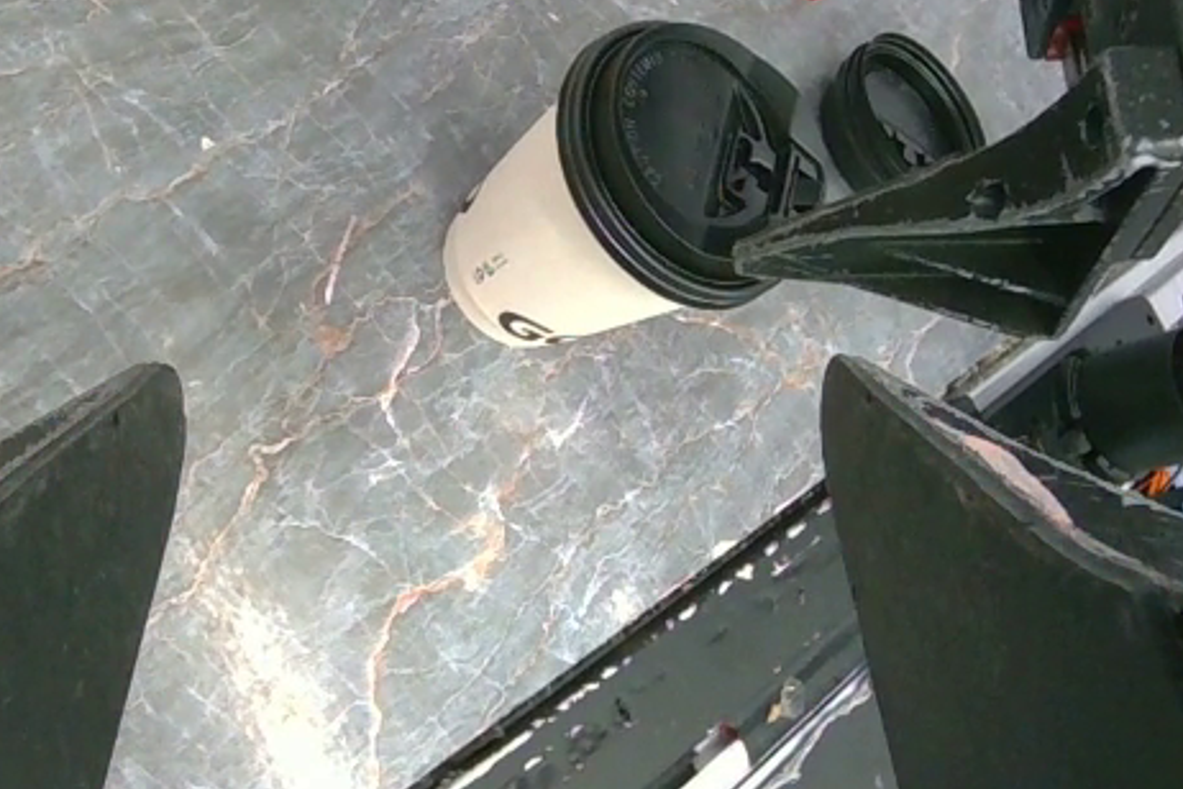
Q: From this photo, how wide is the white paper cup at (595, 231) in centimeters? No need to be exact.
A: 8 centimeters.
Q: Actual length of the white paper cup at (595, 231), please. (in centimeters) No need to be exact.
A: 12 centimeters.
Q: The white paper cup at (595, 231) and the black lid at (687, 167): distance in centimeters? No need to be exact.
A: 3 centimeters.
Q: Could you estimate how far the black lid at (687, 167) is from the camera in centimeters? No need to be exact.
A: 32 centimeters.
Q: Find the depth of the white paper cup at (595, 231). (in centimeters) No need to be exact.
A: 31 centimeters.
